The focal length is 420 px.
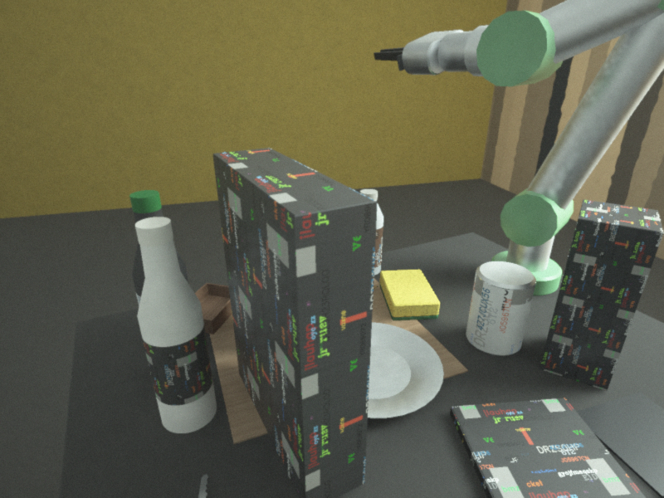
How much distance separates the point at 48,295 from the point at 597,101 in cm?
277.0

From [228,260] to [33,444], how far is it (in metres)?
1.572

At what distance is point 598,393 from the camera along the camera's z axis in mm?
502

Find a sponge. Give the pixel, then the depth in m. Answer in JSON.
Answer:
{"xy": [408, 295], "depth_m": 0.647}

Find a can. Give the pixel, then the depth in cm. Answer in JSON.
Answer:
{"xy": [500, 307], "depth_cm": 53.1}

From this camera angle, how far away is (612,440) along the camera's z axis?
0.438 meters

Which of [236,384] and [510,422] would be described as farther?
[236,384]

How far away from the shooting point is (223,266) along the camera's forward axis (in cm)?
275.7

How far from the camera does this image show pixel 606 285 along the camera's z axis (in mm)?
464

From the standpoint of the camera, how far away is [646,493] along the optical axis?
1.272ft

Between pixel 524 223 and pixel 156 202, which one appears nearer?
pixel 156 202

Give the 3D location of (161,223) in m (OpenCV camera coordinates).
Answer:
(-0.154, -0.023, 0.378)

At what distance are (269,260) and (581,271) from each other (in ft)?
1.195

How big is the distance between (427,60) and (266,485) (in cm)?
60.7

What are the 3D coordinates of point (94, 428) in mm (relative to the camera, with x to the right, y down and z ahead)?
(-259, 196, 456)

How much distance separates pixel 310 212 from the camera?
0.257 m

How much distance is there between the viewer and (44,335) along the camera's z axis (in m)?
2.073

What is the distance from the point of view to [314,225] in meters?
0.261

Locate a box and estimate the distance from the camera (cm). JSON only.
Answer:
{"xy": [600, 290], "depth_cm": 46.9}

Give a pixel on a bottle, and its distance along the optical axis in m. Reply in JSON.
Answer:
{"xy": [173, 333], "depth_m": 0.398}

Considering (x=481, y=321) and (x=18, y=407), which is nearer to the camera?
(x=481, y=321)
